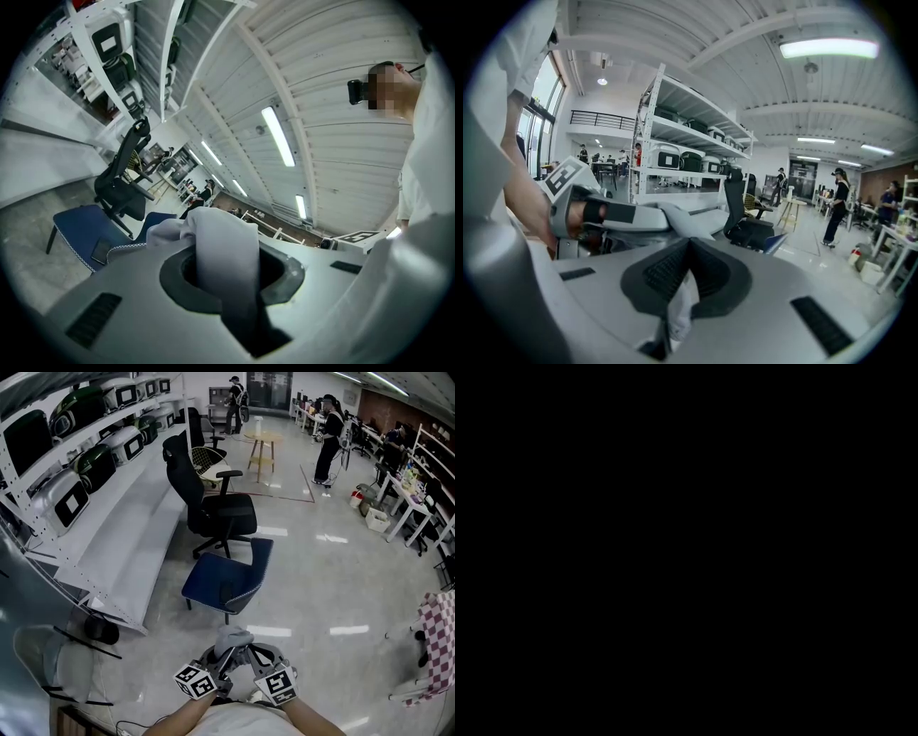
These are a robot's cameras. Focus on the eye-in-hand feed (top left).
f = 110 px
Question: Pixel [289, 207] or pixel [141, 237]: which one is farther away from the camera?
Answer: Pixel [289, 207].

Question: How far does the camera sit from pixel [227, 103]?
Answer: 228 centimetres.

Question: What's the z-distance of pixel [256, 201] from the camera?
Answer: 533 centimetres.

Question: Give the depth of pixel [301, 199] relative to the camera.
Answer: 245 centimetres.

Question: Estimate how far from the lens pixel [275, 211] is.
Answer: 446 centimetres.

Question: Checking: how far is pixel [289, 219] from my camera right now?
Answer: 395 centimetres.

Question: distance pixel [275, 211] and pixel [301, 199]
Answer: 219 centimetres.

